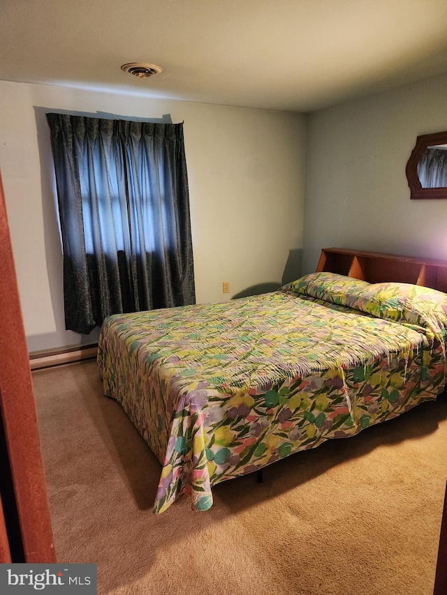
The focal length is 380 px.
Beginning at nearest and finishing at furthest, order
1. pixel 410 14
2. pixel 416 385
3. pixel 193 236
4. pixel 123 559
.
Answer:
pixel 123 559 < pixel 410 14 < pixel 416 385 < pixel 193 236

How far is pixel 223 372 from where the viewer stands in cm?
183

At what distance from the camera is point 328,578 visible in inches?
55.5

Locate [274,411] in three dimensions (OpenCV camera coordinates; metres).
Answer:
(0.24, 0.54, 1.81)

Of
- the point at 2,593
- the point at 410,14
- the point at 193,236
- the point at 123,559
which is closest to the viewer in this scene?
the point at 2,593

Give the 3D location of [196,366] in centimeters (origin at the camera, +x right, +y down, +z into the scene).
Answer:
(-13, 34, 189)

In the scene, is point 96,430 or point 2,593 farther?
point 96,430

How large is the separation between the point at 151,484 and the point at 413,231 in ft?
8.80

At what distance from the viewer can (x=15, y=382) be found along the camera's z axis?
1.30 ft

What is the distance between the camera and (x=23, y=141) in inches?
114

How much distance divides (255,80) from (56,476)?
289 cm

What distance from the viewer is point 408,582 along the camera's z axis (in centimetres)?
139

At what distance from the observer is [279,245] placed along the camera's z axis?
4234 mm

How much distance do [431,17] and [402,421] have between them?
2.23 m

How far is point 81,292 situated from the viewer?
315 centimetres

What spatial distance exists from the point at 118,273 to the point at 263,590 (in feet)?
8.19

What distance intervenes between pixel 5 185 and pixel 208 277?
1908mm

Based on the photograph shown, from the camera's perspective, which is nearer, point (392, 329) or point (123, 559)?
point (123, 559)

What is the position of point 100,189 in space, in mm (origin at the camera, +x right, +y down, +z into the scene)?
(-1009, -891, 3162)

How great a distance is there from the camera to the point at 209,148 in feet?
11.9

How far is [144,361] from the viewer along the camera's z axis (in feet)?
6.70

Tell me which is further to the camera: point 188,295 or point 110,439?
point 188,295

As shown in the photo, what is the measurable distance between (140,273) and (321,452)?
82.9 inches
